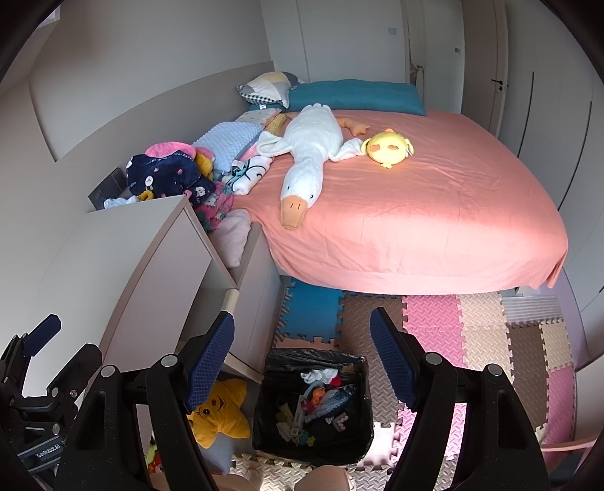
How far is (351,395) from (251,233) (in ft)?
2.222

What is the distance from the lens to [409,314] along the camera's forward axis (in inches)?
36.41

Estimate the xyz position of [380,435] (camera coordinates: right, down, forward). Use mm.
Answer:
(285, 657, 615)

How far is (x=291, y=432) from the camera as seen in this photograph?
644 mm

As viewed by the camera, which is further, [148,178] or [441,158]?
[441,158]

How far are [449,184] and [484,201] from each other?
167 millimetres

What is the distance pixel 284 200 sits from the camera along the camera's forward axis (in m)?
0.734

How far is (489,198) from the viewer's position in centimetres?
69.4

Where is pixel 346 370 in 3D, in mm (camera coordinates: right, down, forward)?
(167, 436, 781)

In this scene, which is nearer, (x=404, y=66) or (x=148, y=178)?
(x=148, y=178)

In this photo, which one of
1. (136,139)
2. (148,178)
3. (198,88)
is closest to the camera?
(148,178)

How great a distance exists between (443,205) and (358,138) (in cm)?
53.3

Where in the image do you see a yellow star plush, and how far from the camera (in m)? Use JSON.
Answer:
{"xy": [219, 416], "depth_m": 0.671}

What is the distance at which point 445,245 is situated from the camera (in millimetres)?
716

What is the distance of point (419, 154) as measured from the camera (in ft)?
3.076

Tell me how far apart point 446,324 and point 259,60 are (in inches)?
102.54

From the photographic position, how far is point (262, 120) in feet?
4.073

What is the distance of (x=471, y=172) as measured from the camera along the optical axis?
81.5 centimetres
